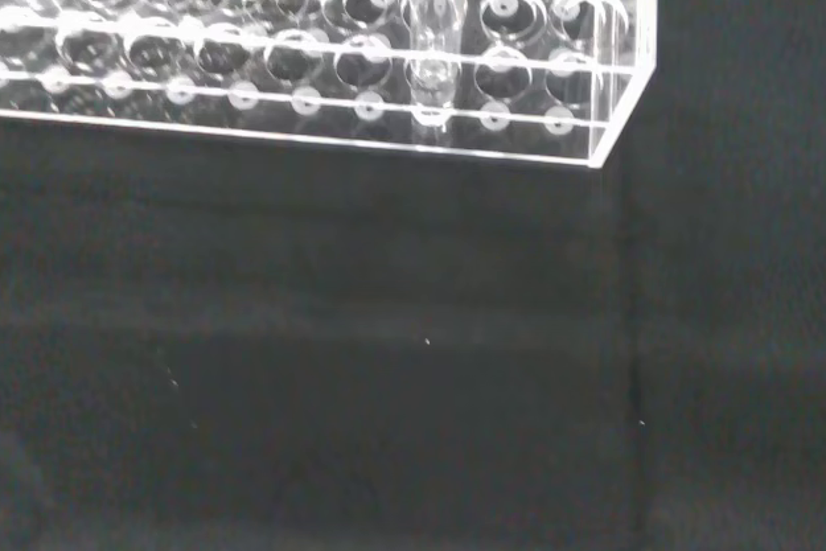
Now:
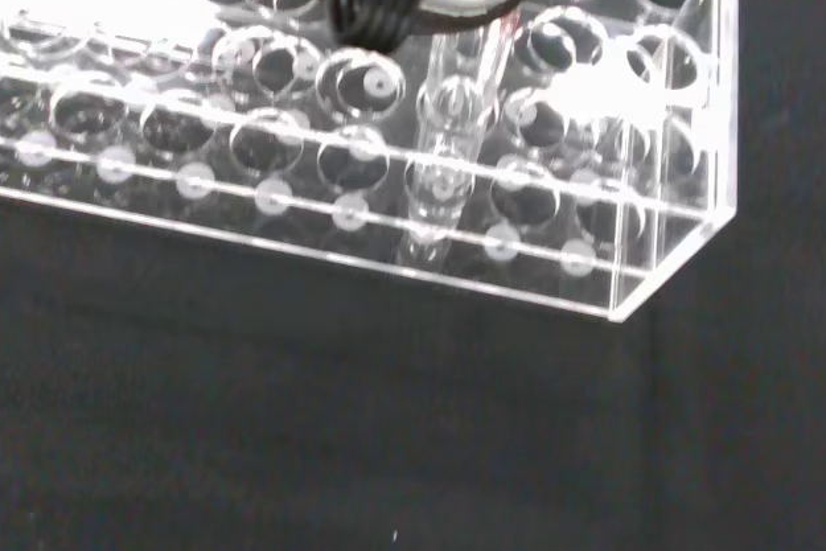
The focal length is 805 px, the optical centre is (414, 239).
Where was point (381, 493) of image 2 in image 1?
[416, 316]
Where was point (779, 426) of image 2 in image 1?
[735, 237]
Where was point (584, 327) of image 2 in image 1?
[570, 176]
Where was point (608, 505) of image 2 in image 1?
[595, 309]
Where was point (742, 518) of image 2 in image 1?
[705, 310]
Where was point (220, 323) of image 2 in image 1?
[278, 203]
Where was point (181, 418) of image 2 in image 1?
[258, 275]
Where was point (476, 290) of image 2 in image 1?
[479, 156]
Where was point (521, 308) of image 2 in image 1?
[516, 167]
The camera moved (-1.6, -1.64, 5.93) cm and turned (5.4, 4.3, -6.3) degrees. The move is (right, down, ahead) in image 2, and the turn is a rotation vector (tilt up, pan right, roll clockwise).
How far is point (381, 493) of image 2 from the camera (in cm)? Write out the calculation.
In image 1: (416, 316)
Lens distortion: small
Without the rotation = (416, 316) rotated by (-5.4, -4.3, 6.3) degrees = (342, 390)
Disparity in y = 390 − 493 = -103 px
Pixels from centre = 390 − 239 = 151 px
Depth = (focal length × move down − pixels from centre × move ahead) ÷ disparity = (805 × (-1.64) − 151 × 5.93) ÷ (-103) = (-1320.2 − 895.43) ÷ (-103) = -2215.63 ÷ (-103) = 21.5 cm
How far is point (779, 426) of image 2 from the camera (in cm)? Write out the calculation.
In image 1: (735, 237)
Lens distortion: small
Without the rotation = (735, 237) rotated by (-5.4, -4.3, 6.3) degrees = (663, 343)
Disparity in x = 663 − 779 = -116 px
Pixels from centre = 663 − 414 = 249 px
Depth = (focal length × move right − pixels from centre × move ahead) ÷ disparity = (805 × (-1.6) − 249 × 5.93) ÷ (-116) = (-1288 − 1476.57) ÷ (-116) = -2764.57 ÷ (-116) = 23.8 cm
